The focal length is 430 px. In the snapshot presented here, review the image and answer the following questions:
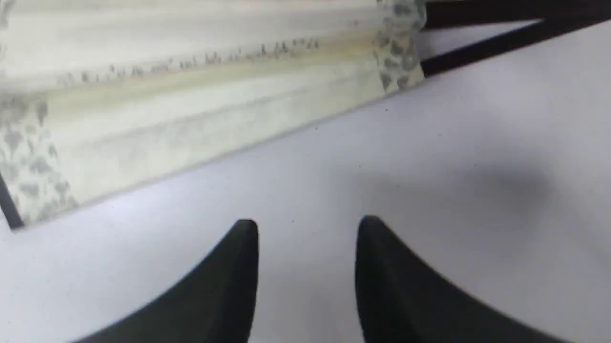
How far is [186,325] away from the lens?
0.066 meters

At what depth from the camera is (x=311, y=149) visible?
0.211 metres

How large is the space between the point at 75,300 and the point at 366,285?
15.4cm

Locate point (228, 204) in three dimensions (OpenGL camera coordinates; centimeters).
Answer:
(-3.4, -2.8, -20.6)

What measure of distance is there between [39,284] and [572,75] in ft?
0.947

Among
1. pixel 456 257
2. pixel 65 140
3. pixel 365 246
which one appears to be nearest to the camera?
pixel 365 246

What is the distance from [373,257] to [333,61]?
138mm

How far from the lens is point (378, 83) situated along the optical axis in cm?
21.9

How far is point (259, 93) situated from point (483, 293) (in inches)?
6.21

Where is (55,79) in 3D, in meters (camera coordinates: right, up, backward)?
(-0.109, 0.030, -0.192)

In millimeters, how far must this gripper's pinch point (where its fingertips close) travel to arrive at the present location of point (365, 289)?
25

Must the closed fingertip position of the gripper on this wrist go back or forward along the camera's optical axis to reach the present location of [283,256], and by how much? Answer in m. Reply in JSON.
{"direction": "forward", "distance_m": 0.087}

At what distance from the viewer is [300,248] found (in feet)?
0.688

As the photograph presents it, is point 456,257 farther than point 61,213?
Yes

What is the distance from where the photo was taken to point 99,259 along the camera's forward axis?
196mm

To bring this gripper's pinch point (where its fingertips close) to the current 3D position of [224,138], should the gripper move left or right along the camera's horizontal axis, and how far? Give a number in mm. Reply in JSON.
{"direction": "left", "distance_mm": 38}

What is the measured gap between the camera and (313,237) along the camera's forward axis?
0.691ft

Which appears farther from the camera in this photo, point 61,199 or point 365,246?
point 61,199

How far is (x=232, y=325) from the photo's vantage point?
0.080m

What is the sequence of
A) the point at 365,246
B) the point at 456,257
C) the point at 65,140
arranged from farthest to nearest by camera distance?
the point at 456,257 > the point at 65,140 > the point at 365,246

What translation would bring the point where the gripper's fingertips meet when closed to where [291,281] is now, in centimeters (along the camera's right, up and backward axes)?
(-0.6, -3.7, -8.9)

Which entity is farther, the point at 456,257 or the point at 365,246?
the point at 456,257

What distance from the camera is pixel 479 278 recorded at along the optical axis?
0.229 m

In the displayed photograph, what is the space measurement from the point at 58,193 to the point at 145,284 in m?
0.056

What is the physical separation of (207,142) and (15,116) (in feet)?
0.269

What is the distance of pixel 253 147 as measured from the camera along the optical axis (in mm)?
207

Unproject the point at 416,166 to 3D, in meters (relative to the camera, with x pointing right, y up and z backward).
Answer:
(0.060, -0.010, -0.224)
